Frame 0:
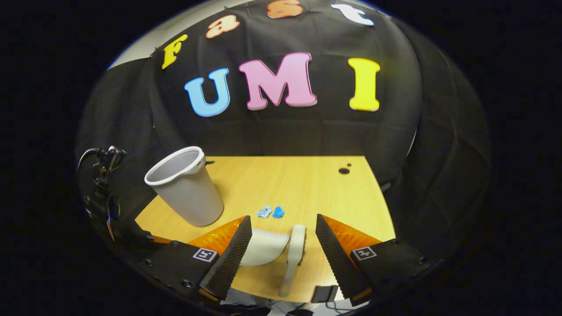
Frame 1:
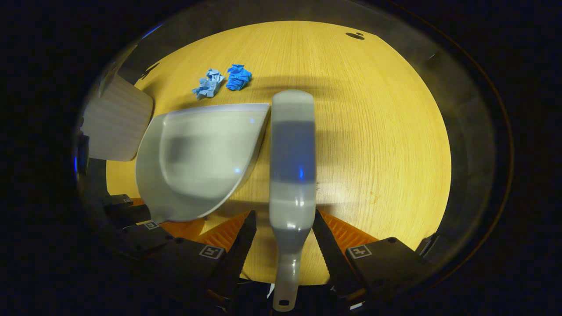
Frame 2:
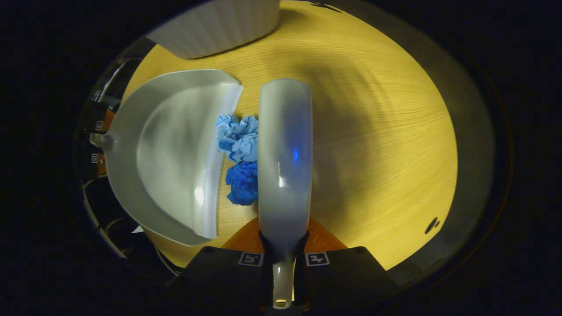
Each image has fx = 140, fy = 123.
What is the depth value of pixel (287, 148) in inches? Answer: Approximately 3.3 inches.
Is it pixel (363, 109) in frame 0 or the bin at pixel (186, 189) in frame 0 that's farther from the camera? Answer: Pixel (363, 109) in frame 0, I'd say.
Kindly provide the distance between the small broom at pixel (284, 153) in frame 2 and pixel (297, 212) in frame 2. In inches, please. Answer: Best guess: 1.7 inches.
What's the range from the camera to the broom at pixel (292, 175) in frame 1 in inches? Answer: It's roughly 4.4 inches from the lens.
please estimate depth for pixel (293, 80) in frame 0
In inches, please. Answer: It's roughly 17.8 inches from the lens.
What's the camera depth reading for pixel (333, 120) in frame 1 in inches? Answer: Depth: 6.1 inches.
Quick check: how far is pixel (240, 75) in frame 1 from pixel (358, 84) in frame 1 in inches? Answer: That's roughly 6.5 inches.
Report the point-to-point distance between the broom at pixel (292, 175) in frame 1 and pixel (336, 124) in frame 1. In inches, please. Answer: Around 3.9 inches.
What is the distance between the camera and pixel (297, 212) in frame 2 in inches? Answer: It's roughly 3.6 inches from the lens.
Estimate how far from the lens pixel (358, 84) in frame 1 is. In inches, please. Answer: Close to 5.9 inches.
